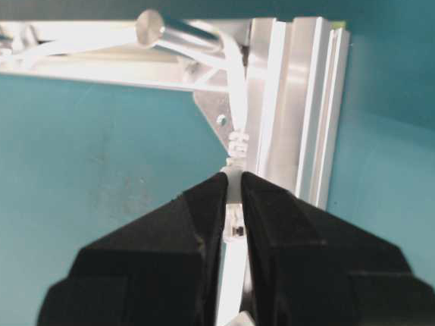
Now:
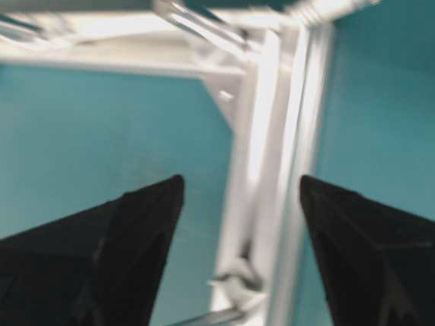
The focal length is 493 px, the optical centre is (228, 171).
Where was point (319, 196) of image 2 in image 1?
on the gripper
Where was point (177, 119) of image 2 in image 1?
[164, 135]
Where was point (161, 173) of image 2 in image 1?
[149, 196]
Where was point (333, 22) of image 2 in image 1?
[345, 26]
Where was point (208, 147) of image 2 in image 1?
[201, 169]
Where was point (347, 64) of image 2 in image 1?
[364, 77]
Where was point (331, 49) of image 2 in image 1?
[345, 59]
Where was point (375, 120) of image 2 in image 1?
[400, 145]
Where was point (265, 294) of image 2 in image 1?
out of view
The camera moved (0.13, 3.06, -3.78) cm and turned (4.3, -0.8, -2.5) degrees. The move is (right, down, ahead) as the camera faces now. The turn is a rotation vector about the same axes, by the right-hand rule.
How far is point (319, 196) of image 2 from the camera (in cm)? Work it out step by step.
Match in image 1: it moves with the camera, so can't triangulate
Depth ≈ 12.6 cm
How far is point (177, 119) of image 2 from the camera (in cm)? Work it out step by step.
Match in image 1: (164, 135)
Lens distortion: small
Corrected for the turn = (164, 135) rotated by (-4.3, 0.8, 2.5) degrees = (172, 169)
Shift in y = 169 − 119 = 50 px
Pixels from centre = 169 − 171 = -2 px
Depth = (focal length × move down − pixels from centre × move ahead) / shift = (493 × 3.06 − (-2) × (-3.78)) / 50 = (1508.58 − 7.56) / 50 = 1501.02 / 50 = 30.0 cm
